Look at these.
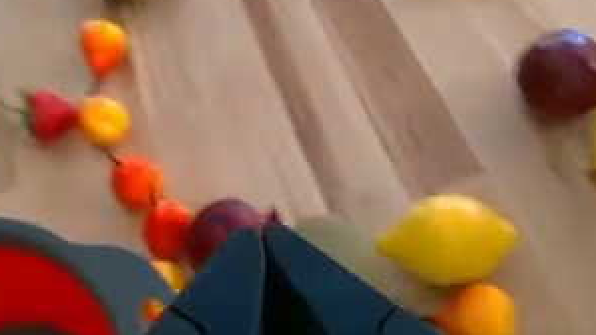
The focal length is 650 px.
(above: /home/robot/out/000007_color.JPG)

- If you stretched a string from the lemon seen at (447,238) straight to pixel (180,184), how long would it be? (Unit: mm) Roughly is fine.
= 162
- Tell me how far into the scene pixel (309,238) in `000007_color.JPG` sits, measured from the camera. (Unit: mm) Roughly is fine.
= 315
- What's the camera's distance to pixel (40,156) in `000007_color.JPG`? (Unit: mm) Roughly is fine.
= 416
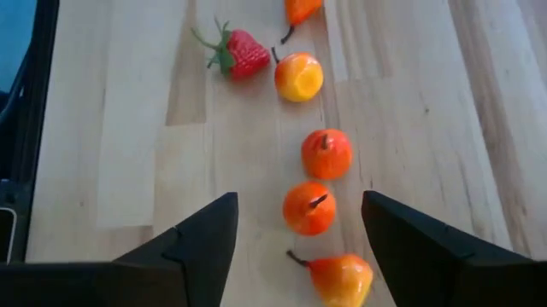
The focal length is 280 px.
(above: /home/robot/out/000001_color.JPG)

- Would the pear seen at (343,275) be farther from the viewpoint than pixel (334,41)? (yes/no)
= No.
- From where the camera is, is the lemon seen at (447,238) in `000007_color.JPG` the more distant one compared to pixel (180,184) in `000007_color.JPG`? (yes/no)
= No.
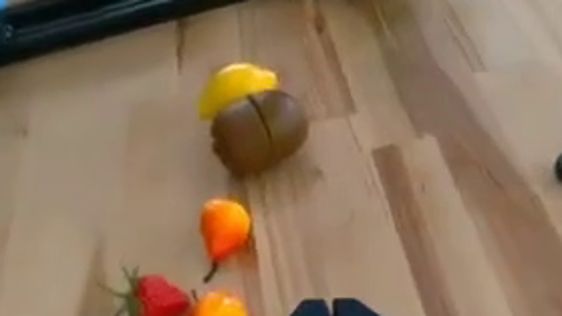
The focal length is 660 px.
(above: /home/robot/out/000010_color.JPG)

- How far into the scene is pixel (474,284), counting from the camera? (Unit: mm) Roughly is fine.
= 364
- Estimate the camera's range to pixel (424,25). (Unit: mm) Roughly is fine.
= 533
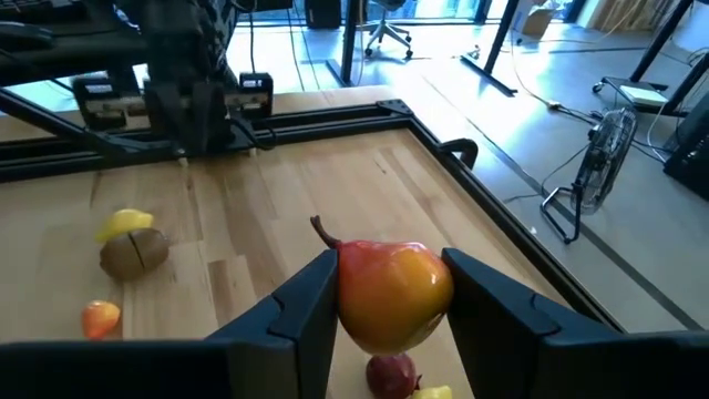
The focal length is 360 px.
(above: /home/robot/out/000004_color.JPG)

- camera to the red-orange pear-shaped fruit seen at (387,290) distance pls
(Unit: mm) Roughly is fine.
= 86
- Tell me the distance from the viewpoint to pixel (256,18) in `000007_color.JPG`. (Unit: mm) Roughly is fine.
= 454
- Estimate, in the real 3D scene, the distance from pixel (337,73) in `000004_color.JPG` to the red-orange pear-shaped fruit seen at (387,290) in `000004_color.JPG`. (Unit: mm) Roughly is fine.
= 2979
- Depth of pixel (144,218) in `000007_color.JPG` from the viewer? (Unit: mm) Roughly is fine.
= 381
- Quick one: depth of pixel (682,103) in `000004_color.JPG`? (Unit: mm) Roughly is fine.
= 2945
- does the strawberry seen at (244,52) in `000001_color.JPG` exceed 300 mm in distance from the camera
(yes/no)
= No.
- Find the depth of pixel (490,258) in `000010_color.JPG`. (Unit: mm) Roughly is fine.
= 374
